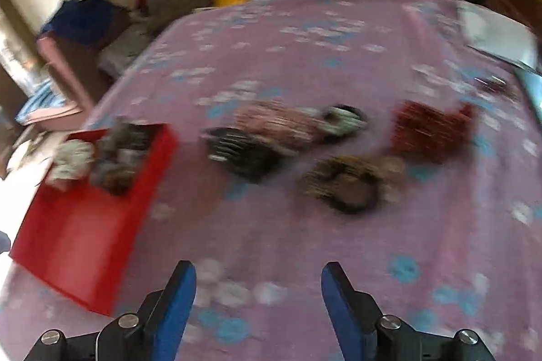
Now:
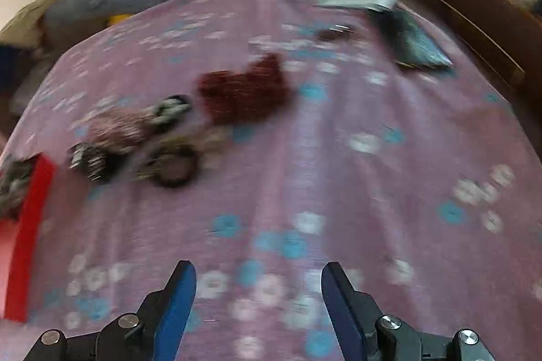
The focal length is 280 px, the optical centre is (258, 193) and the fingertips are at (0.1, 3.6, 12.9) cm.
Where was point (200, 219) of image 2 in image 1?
[377, 256]
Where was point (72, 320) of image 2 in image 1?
[188, 333]
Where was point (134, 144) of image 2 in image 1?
[296, 149]
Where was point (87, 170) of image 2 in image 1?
[237, 163]
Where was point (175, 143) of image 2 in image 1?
[358, 165]
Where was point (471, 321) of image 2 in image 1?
out of view
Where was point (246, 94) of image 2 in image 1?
[443, 136]
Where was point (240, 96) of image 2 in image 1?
[438, 136]
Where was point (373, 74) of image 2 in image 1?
[527, 142]
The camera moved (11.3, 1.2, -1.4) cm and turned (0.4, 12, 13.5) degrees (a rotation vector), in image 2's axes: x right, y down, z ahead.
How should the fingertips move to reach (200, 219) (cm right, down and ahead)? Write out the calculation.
Same point in image 1: (377, 256)
Lens distortion: too large to triangulate
Estimated depth ≈ 23.8 cm
Right of the camera ≈ -5.1 cm
Down from the camera ≈ 2.3 cm
Offset = (right, down, depth) − fingertips = (-5.1, 2.3, 23.8) − (0.1, 3.6, 12.9) = (-5.2, -1.3, 10.9) cm
Would the fingertips close on that exact spot? no
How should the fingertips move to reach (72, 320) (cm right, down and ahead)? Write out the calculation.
Same point in image 1: (188, 333)
Lens distortion: too large to triangulate
Estimated depth ≈ 21.2 cm
Right of the camera ≈ -18.6 cm
Down from the camera ≈ 12.7 cm
Offset = (right, down, depth) − fingertips = (-18.6, 12.7, 21.2) − (0.1, 3.6, 12.9) = (-18.7, 9.1, 8.3) cm
Would the fingertips close on that exact spot? no
